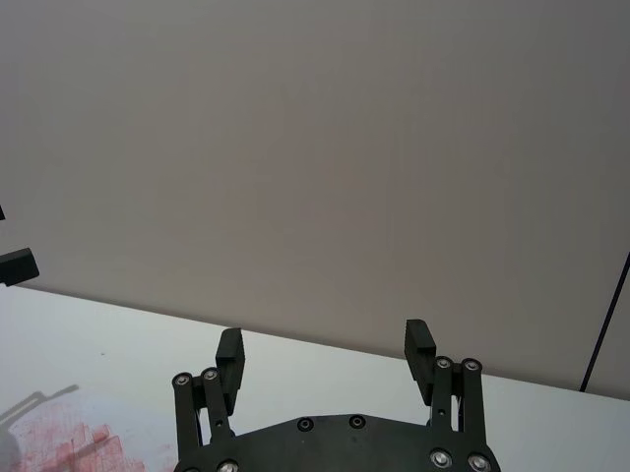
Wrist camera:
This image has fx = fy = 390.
Which of these two is further from the camera: point (545,115), point (65,348)?
[a] point (65,348)
[b] point (545,115)
[a]
Which of these two is further from the camera: point (611,118), point (361,377)?
[a] point (611,118)
[b] point (361,377)
[b]
Which of these two is further from the camera: point (336,57), point (562,368)?
[a] point (562,368)
[b] point (336,57)
[a]
At what distance from the camera does point (388,69) appear?
[a] 101.3 centimeters
[b] 56.7 centimeters
[c] 31.7 centimeters
[c]
What is the direct line distance between point (388,69) and point (562,368)?
[a] 100.5 centimeters
[b] 33.5 centimeters
[c] 58.0 centimeters
[d] 19.3 centimeters
[b]
How much is the distance from point (545,115) to point (336,57)?
[a] 17.3 centimeters
[b] 24.4 centimeters
[a]
